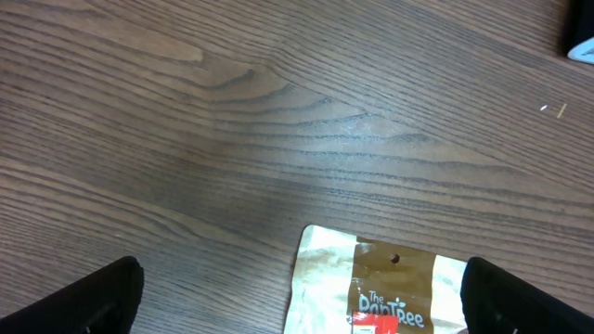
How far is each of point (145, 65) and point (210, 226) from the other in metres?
0.133

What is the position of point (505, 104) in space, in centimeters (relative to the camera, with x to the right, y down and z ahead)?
(17.4, -5.4, 25.2)

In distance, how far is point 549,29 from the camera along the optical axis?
0.250 metres

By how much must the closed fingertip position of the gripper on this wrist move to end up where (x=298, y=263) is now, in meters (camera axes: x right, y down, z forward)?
(0.001, 0.044, 0.152)

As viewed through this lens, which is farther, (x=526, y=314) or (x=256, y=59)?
(x=256, y=59)

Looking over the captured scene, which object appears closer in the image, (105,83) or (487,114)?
(105,83)

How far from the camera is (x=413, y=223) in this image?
9.95 inches

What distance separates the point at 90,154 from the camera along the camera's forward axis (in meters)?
0.227

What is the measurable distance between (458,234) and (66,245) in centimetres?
31.7

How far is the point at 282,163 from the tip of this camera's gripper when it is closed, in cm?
15.0

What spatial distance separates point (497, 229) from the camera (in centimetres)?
25.9

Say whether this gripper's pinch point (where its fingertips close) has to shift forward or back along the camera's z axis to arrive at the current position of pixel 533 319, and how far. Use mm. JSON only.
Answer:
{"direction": "back", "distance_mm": 32}

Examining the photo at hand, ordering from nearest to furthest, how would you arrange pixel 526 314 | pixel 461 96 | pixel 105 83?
pixel 526 314
pixel 105 83
pixel 461 96

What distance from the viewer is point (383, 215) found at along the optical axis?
0.821 feet

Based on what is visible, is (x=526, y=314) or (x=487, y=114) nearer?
(x=526, y=314)

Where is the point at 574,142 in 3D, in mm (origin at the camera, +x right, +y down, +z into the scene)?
(239, -22, 259)

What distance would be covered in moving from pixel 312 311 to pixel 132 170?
0.183m

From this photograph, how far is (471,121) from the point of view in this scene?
251 millimetres

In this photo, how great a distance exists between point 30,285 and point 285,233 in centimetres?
20.0

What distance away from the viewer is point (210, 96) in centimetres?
23.2

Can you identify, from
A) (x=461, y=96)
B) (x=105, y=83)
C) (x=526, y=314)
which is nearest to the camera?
(x=526, y=314)

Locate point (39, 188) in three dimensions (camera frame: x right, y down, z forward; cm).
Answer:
(-19.6, 1.6, 22.5)

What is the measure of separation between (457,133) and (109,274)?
0.257 metres

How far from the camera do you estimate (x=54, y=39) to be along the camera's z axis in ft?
0.722

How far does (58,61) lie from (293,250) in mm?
229

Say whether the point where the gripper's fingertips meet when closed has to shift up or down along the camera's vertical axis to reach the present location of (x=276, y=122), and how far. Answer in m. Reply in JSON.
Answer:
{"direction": "up", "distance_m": 0.069}

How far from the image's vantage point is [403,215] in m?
0.252
